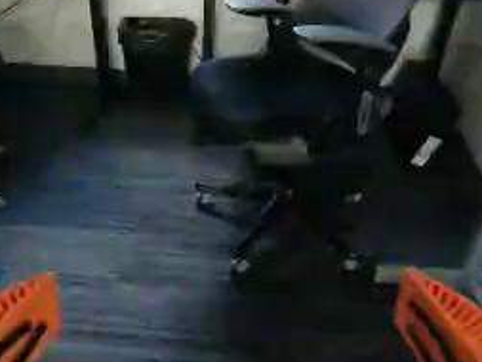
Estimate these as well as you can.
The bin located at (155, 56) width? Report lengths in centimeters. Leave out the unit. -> 33.1
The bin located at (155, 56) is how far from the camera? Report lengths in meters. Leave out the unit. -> 2.253
